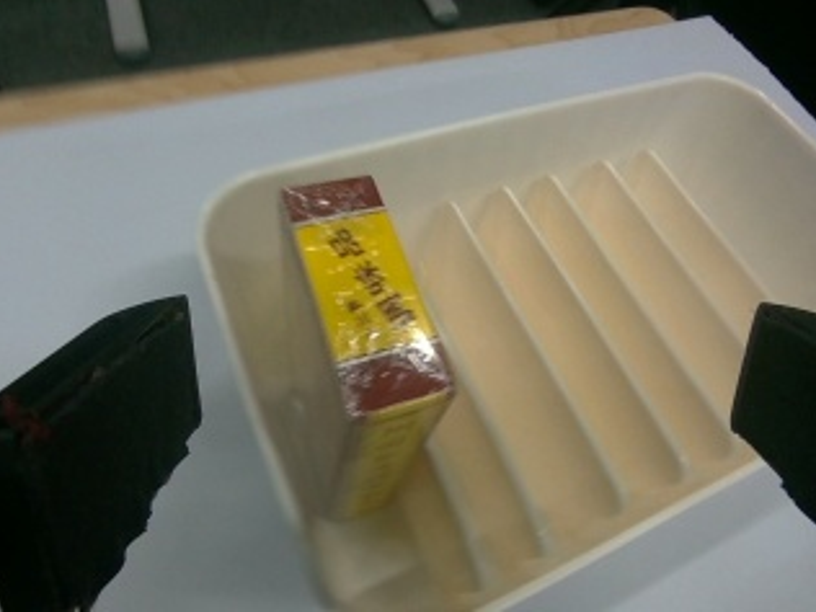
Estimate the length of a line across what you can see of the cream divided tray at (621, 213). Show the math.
Real span ≈ 15.0 cm
Edge pixels: (526, 110), (652, 525)
Span in pixels = sqrt((652 - 526)^2 + (525 - 110)^2) = 434 px
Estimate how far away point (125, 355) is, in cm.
6.9
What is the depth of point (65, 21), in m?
1.257
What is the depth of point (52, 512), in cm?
5.8
